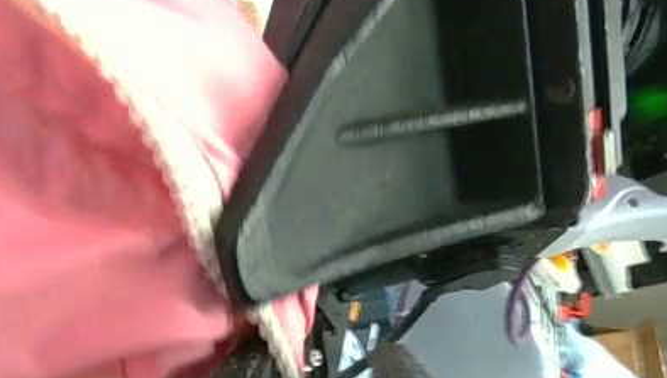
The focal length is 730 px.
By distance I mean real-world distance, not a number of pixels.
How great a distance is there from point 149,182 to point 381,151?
0.150 ft

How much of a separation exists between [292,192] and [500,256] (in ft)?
0.900

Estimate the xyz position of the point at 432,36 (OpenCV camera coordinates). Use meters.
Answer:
(0.020, -0.031, 0.154)

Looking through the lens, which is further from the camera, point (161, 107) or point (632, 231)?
point (632, 231)

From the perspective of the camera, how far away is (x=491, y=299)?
0.752 metres

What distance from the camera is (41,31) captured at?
4.31 inches

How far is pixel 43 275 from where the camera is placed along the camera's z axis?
0.114 metres

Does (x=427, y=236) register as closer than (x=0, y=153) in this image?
No

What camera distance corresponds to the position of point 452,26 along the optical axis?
158mm

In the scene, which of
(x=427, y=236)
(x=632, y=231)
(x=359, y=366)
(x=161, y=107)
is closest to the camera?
(x=161, y=107)

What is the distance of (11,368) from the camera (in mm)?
115

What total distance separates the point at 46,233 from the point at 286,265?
0.039 meters

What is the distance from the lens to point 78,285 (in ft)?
0.373

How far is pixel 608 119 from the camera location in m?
0.162

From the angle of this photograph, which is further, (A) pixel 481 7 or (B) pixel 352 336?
(B) pixel 352 336

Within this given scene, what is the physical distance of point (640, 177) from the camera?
274 mm

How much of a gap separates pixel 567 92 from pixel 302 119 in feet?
0.206

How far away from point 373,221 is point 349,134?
0.017 meters

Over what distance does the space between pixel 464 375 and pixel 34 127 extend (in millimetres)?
564

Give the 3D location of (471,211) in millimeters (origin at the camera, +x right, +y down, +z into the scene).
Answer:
(29, 5, 154)

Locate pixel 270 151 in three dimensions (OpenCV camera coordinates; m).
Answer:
(-0.011, -0.006, 0.123)

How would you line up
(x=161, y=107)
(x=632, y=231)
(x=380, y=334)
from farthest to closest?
1. (x=380, y=334)
2. (x=632, y=231)
3. (x=161, y=107)

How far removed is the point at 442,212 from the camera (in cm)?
15.3
